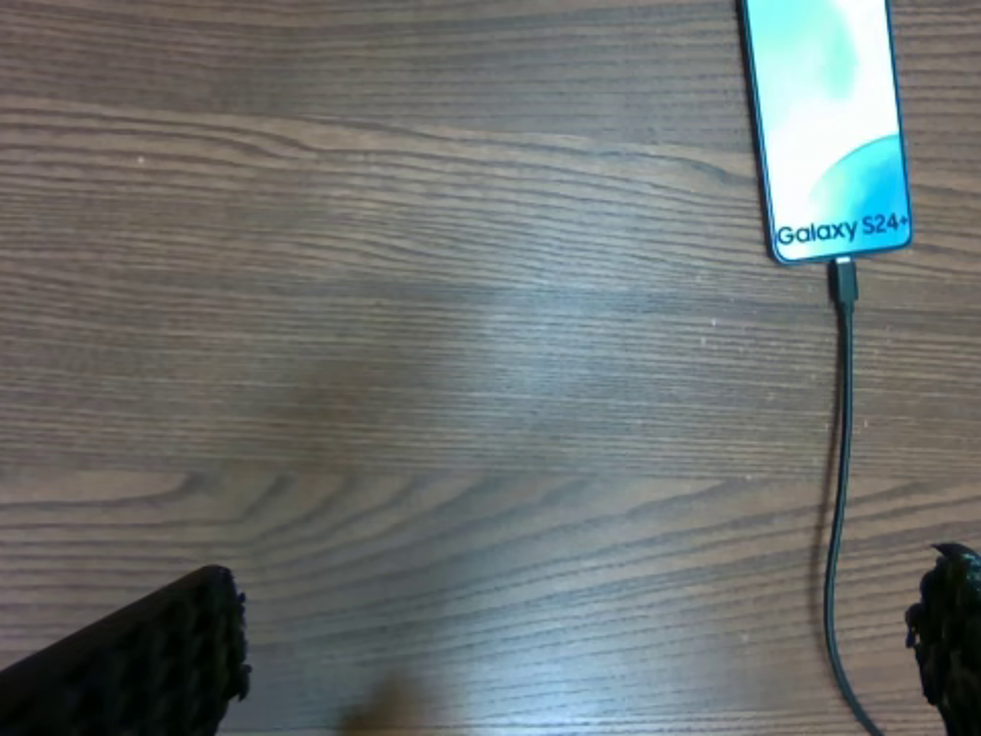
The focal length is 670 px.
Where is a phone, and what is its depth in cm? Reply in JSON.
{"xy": [830, 123], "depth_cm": 32.7}
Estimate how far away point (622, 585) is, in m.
0.33
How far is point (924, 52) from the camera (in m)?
0.34
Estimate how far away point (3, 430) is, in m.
0.29
